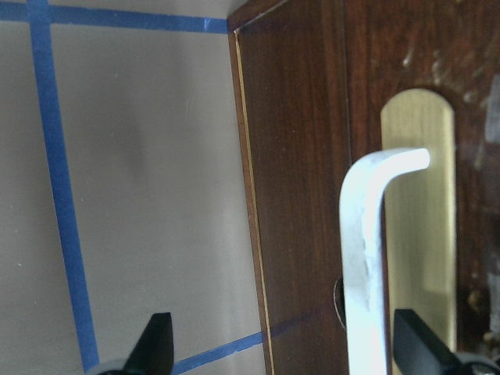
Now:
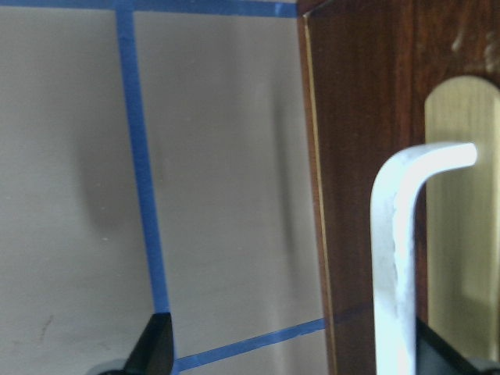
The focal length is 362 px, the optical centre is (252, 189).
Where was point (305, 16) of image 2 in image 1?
[235, 32]
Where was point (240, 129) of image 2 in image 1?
[169, 145]
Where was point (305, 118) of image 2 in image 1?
[237, 133]
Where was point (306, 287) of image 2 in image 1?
[242, 302]
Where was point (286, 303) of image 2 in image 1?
[222, 320]
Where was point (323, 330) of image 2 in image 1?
[260, 344]
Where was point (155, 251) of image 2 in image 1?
[78, 274]
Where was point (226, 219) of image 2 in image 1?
[156, 238]
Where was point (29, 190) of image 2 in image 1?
out of view
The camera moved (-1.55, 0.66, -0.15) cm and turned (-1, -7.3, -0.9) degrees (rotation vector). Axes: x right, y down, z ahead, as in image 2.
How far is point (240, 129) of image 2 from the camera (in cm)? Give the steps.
Same point in image 1: (169, 145)
Lens distortion: small
Without the rotation = (169, 145) rotated by (1, 7.3, 0.9) degrees = (217, 139)
Disparity in x = 217 - 240 = -23 px
Pixels from centre = 217 - 252 = -35 px
Depth = (focal length * move right - pixels from centre * move ahead) / disparity = (362 * (-1.55) - (-35) * (-0.15)) / (-23) = (-561.1 - 5.25) / (-23) = -566.35 / (-23) = 24.6 cm
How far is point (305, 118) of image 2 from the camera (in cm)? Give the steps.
Same point in image 1: (237, 133)
Lens distortion: small
Without the rotation = (237, 133) rotated by (1, 7.3, 0.9) degrees = (284, 126)
Disparity in x = 284 - 305 = -21 px
Pixels from centre = 284 - 252 = 32 px
Depth = (focal length * move right - pixels from centre * move ahead) / disparity = (362 * (-1.55) - 32 * (-0.15)) / (-21) = (-561.1 - (-4.8)) / (-21) = -556.3 / (-21) = 26.5 cm
